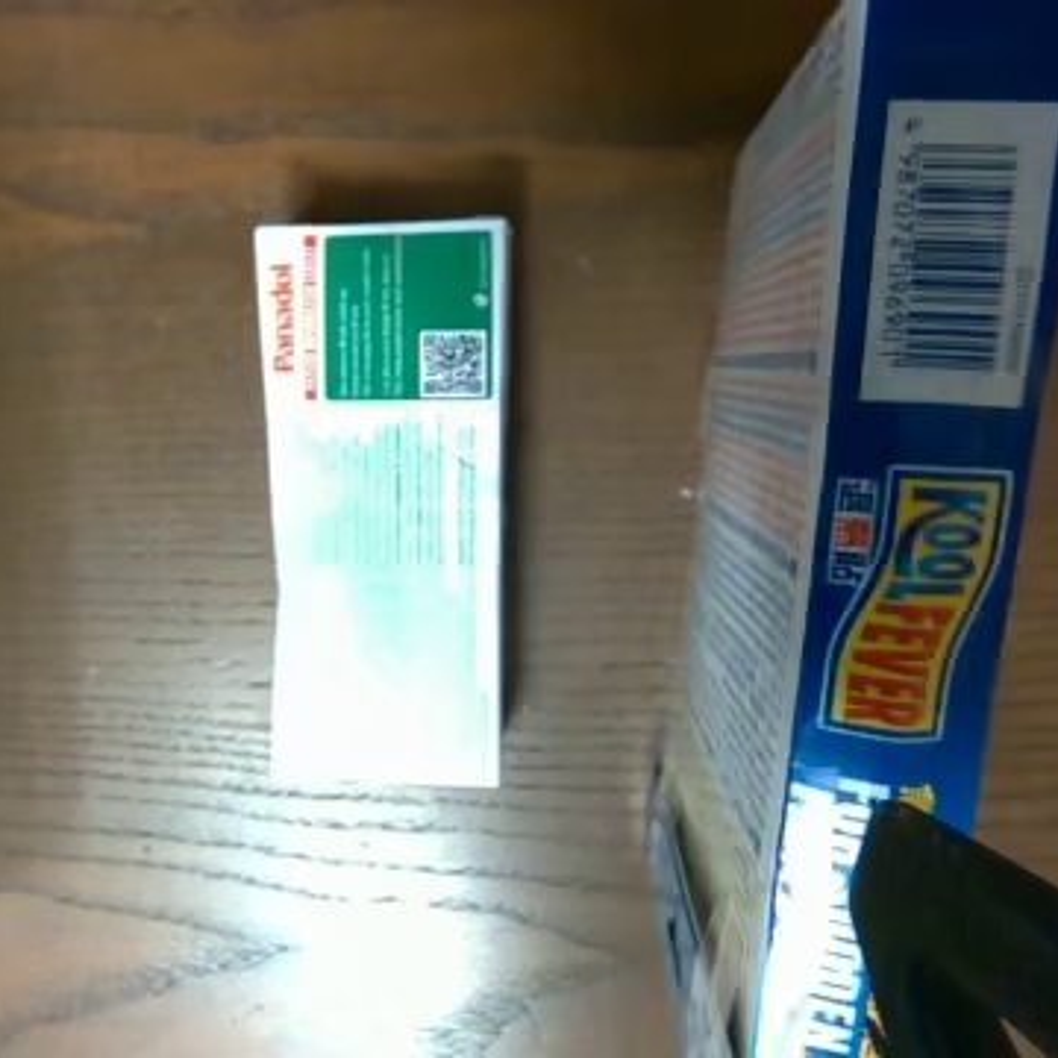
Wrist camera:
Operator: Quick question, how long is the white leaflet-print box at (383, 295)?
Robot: 0.117m.
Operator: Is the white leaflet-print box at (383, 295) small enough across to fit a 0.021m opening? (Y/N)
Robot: N.
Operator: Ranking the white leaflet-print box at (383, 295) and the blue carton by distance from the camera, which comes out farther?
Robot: The white leaflet-print box.
